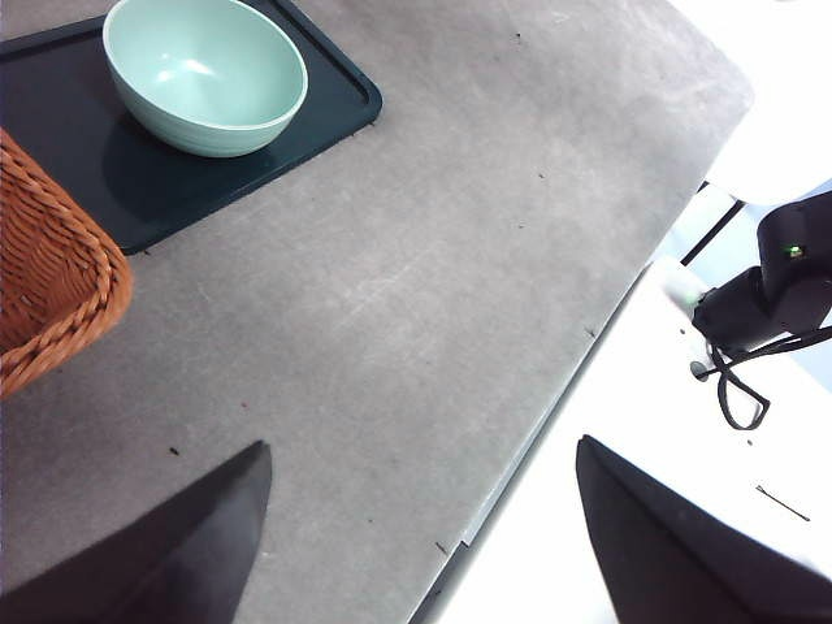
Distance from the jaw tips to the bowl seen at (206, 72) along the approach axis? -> approximately 14.0 in
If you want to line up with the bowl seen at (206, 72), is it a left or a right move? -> left
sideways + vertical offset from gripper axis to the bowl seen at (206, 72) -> left: 6.3 in and up: 3.3 in
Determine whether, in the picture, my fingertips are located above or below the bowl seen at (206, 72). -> below
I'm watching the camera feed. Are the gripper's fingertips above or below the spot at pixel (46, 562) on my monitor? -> above
